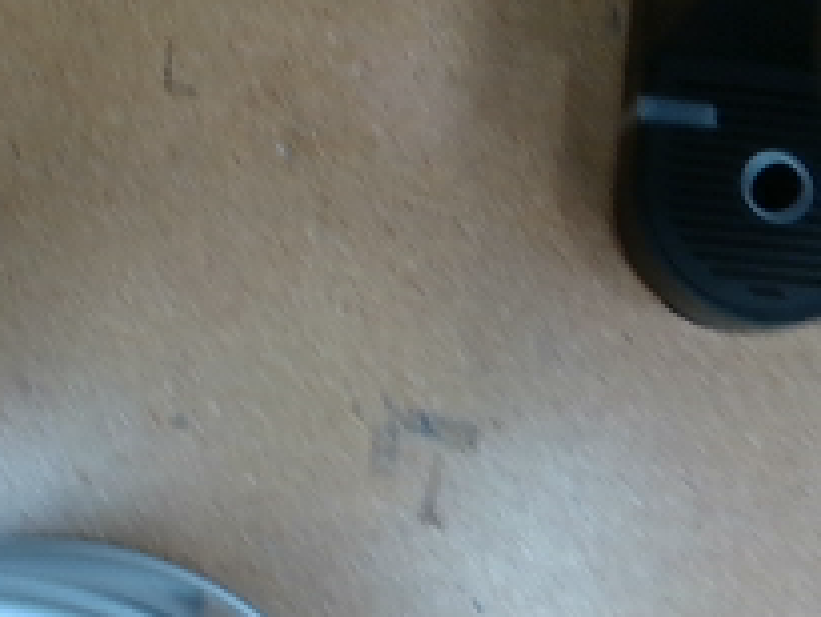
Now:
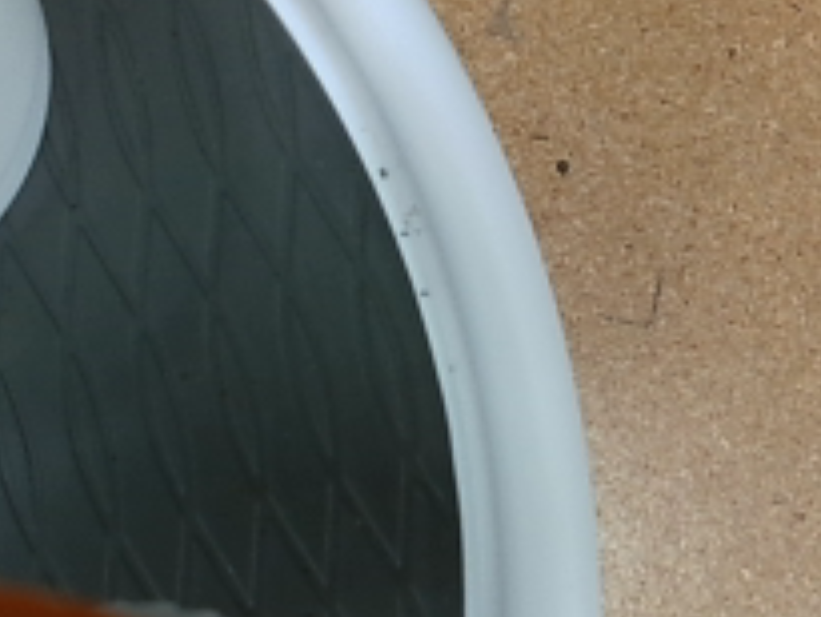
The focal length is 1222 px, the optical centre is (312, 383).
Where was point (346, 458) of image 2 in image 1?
out of view
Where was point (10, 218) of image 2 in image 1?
out of view
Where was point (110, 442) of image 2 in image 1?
out of view
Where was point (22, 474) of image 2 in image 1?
out of view
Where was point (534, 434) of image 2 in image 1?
out of view
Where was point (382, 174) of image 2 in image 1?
out of view
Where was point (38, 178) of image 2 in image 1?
out of view
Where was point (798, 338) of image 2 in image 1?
out of view
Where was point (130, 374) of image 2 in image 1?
out of view
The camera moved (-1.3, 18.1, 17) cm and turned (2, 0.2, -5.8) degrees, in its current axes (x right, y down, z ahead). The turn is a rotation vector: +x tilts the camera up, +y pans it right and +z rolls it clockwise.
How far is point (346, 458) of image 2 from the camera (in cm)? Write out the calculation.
Same point in image 1: out of view, so can't triangulate
Depth ≈ 16.1 cm
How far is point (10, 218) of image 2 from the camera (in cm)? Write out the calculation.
Same point in image 1: out of view, so can't triangulate
Depth ≈ 16.2 cm
